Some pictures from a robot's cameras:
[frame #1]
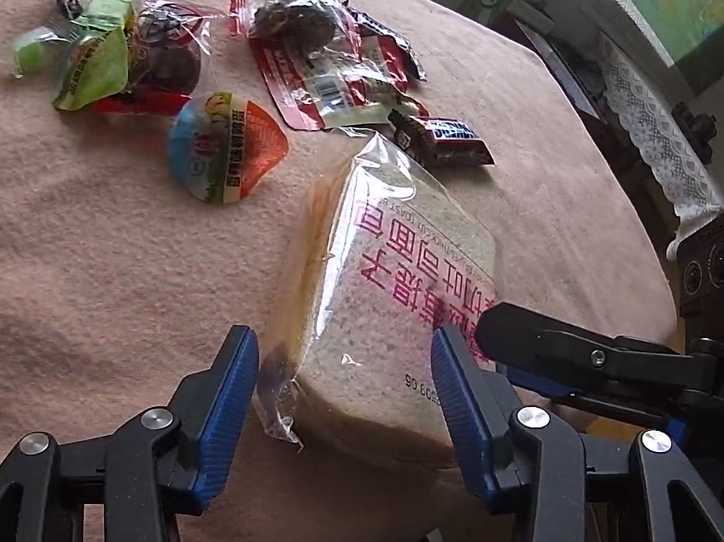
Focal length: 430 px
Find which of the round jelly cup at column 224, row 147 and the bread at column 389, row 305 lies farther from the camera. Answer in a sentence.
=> It would be the round jelly cup.
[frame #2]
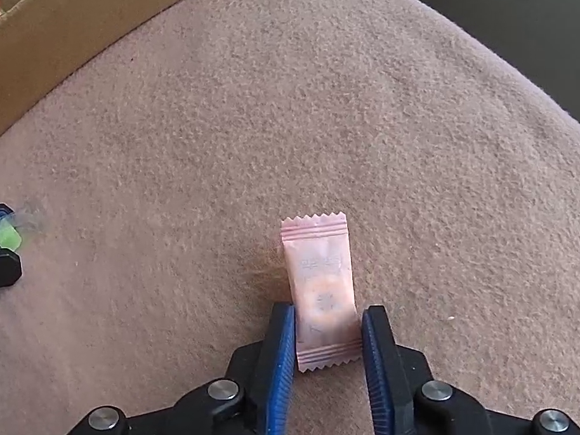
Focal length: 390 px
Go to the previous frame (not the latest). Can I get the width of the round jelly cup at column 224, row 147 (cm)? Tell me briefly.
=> Best guess: 4.2 centimetres.
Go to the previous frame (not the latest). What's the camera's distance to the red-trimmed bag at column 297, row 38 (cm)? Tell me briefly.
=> Roughly 23.0 centimetres.
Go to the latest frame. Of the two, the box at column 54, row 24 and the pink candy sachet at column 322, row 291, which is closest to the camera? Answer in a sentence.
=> The pink candy sachet is closest.
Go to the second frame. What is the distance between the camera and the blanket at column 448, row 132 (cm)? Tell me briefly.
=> Approximately 15.6 centimetres.
